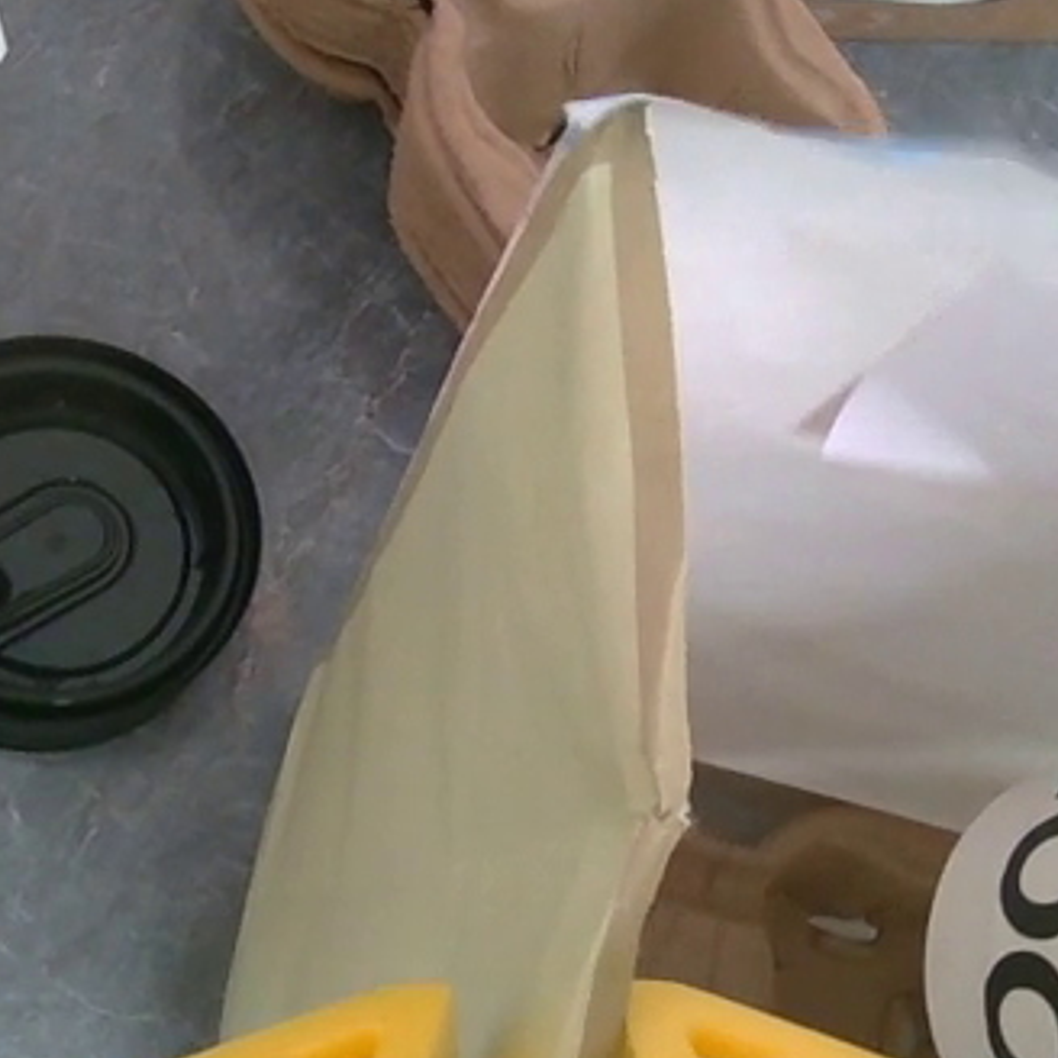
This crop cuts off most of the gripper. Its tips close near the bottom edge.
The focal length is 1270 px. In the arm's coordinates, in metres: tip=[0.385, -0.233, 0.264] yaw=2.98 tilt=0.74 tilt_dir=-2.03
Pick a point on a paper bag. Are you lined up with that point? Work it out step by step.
Paper bag: at (475, 824)
Where the gripper would land if it went straight down: (529, 1036)
Gap right in the image ≈ -0.002 m
Gap up in the image ≈ 0.016 m
Image right, in the arm's axes = (cos(yaw), sin(yaw)) = (cos(2.98), sin(2.98)) = (-0.987, 0.161)
Image up, in the arm's axes = (-sin(yaw), cos(yaw)) = (-0.161, -0.987)
Move = gap right · image right + gap up · image up = -0.002 · (-0.987, 0.161) + 0.016 · (-0.161, -0.987) = (-0.001, -0.016) m
Target = tip + move = (0.385, -0.233) + (-0.001, -0.016) = (0.384, -0.249) m
Length of the move = √((-0.001)² + (-0.016)²) = 0.016 m
Lined up (within 0.02 m)? 0.016 < 0.02, so yes
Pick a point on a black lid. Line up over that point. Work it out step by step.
Black lid: at (46, 514)
Where the gripper would land if it went straight down: (529, 1036)
Gap right in the image ≈ -0.063 m
Gap up in the image ≈ 0.097 m
Image right, in the arm's axes = (cos(yaw), sin(yaw)) = (cos(2.98), sin(2.98)) = (-0.987, 0.161)
Image up, in the arm's axes = (-sin(yaw), cos(yaw)) = (-0.161, -0.987)
Move = gap right · image right + gap up · image up = -0.063 · (-0.987, 0.161) + 0.097 · (-0.161, -0.987) = (0.047, -0.106) m
Target = tip + move = (0.385, -0.233) + (0.047, -0.106) = (0.432, -0.339) m
Length of the move = √(0.047² + (-0.106)²) = 0.116 m
Lined up to begin with (within 0.02 m)? 0.116 ≥ 0.02, so no
